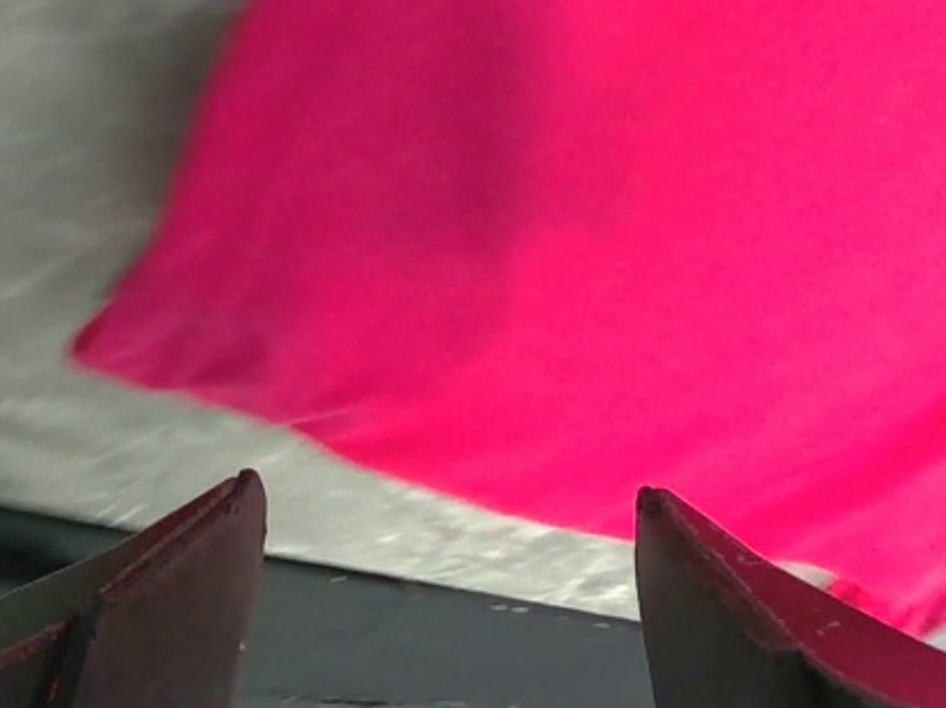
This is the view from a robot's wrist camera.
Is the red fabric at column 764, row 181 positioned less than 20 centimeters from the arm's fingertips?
Yes.
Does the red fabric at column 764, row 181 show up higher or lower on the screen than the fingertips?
Higher.
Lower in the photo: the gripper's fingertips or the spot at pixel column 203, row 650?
The spot at pixel column 203, row 650.
